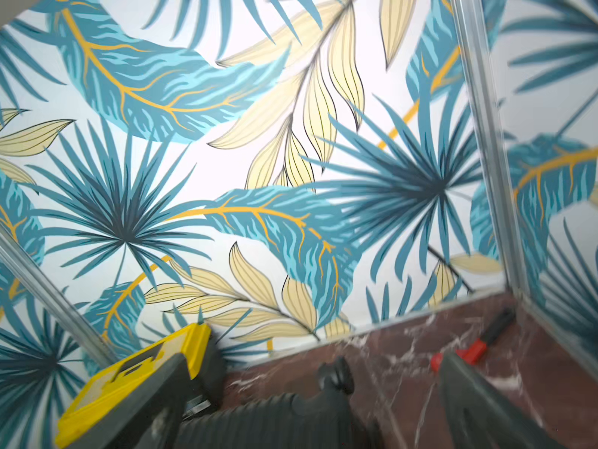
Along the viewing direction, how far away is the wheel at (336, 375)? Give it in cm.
36.2 cm

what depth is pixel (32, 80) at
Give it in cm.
59.0 cm

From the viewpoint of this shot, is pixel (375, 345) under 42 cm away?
No

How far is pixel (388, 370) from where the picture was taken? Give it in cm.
55.4 cm

